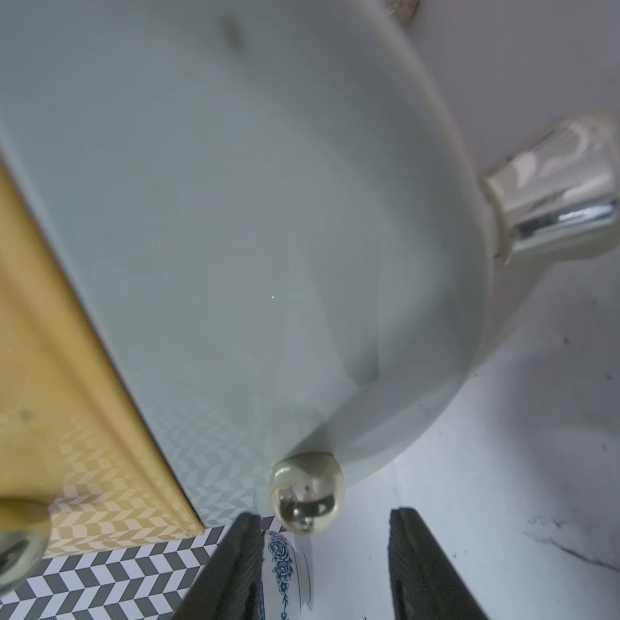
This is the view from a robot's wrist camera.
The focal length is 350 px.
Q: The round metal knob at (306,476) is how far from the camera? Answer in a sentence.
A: The depth is 3.7 inches.
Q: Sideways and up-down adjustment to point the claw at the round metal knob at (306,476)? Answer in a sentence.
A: Shift it 0.0 inches to the left and 0.4 inches up.
